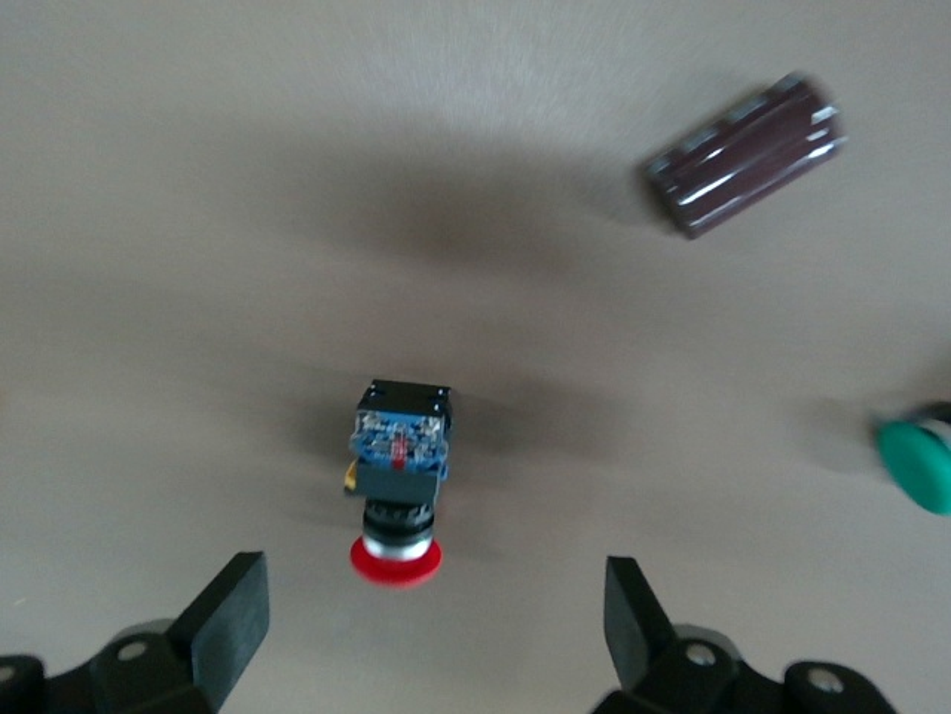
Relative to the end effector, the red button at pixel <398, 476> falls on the left.
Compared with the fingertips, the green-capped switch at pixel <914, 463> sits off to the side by 18.1 cm right.
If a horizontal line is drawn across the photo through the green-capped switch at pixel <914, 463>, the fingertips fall below it.
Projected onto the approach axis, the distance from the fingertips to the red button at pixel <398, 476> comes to 6.0 cm.
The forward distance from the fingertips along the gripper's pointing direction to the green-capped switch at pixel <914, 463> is 5.8 cm.
